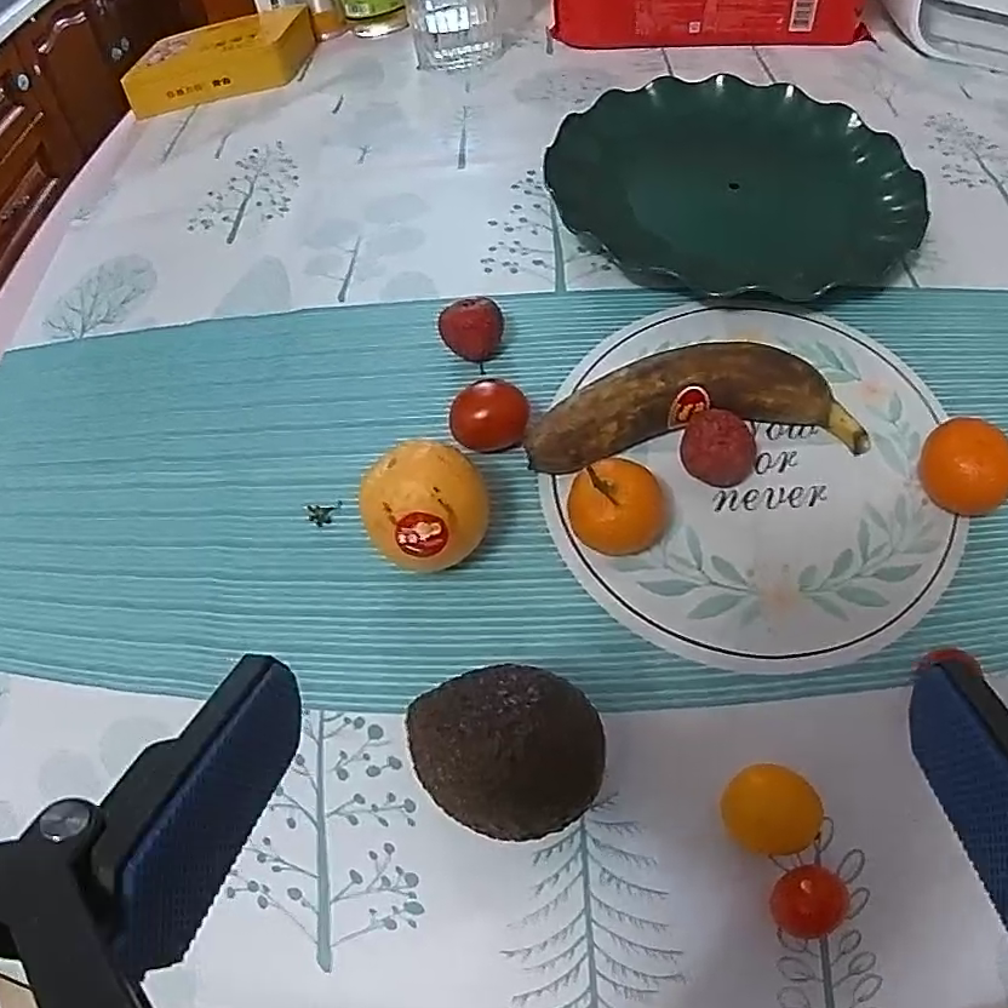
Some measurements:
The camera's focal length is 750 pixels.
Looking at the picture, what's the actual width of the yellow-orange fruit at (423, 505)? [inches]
approximately 2.1 inches
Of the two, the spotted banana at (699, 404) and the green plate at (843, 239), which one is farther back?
the green plate
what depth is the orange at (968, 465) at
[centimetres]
approximately 29.9 centimetres
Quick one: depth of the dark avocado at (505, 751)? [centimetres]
approximately 22.0 centimetres
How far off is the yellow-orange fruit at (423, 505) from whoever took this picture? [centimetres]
approximately 27.6 centimetres
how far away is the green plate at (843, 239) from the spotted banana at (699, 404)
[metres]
approximately 0.176 metres
